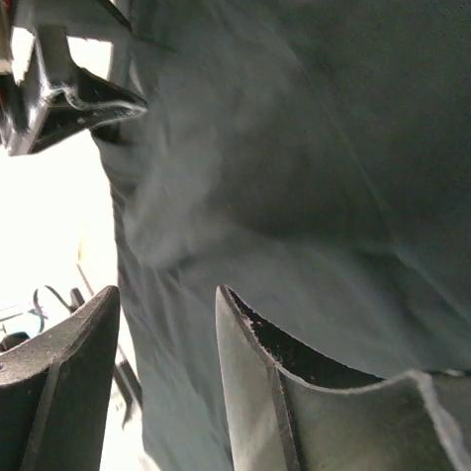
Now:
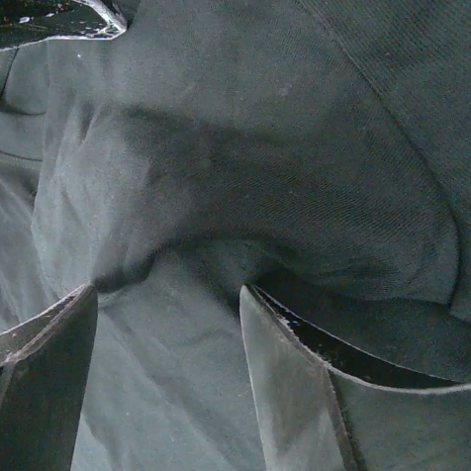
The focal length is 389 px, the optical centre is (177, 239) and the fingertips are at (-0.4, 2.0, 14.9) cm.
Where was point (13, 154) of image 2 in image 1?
[127, 174]
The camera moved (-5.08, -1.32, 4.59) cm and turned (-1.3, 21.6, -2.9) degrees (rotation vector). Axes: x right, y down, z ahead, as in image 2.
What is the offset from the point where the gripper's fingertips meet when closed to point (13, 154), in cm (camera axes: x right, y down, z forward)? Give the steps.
Same point in image 1: (127, 174)
Lens distortion: small
Without the rotation = (127, 174) rotated by (1.3, -21.6, 2.9) degrees = (-34, 149)
Disparity in x = -34 - 13 = -47 px
Pixels from centre = -34 - 177 = -211 px
Depth = (focal length * move right - pixels from centre * move ahead) / disparity = (389 * (-5.08) - (-211) * 4.59) / (-47) = (-1976.12 - (-968.49)) / (-47) = -1007.63 / (-47) = 21.4 cm
Right of the camera = (x - centre x) * depth / focal length = (13 - 177) * 21.4 / 389 = -9.0 cm
Down from the camera = (y - centre y) * depth / focal length = (154 - 239) * 21.4 / 389 = -4.7 cm
From the fingertips = (right, down, depth) - fingertips = (-9.0, -4.7, 21.4) - (-0.4, 2.0, 14.9) = (-8.6, -6.7, 6.5) cm
Would closing now pinch that exact spot? no
